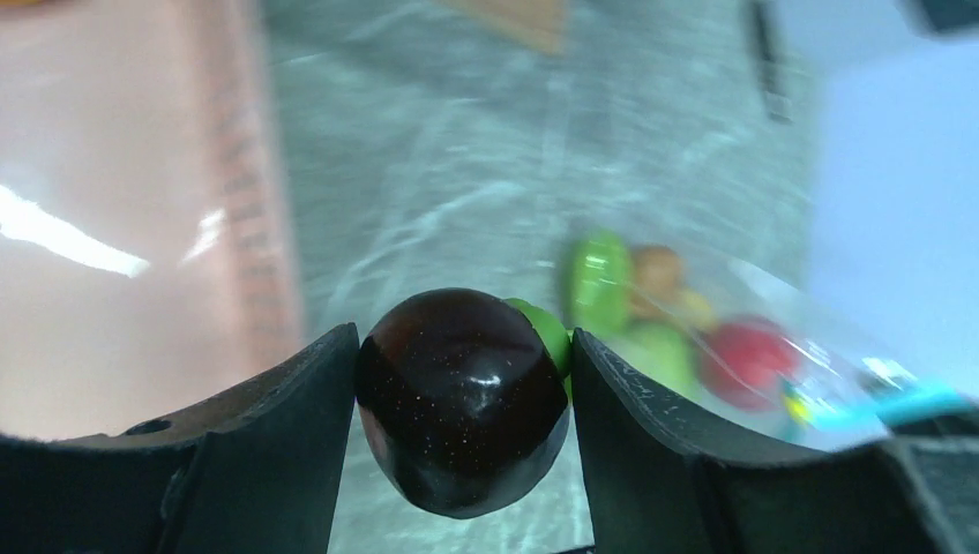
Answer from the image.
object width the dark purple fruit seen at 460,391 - 5 cm
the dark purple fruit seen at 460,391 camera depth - 12 cm
